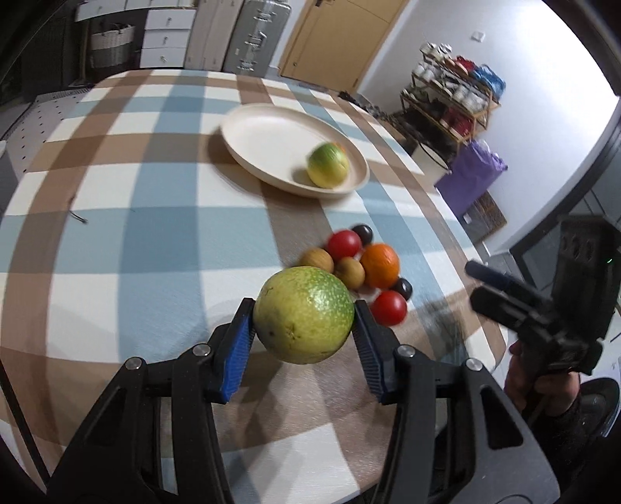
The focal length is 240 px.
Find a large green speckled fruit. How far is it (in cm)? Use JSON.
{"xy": [302, 317], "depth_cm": 9.3}
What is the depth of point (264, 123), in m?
0.312
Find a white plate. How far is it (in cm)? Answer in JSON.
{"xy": [272, 140], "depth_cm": 29.7}
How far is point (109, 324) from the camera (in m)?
0.112
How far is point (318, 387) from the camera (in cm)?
14.6
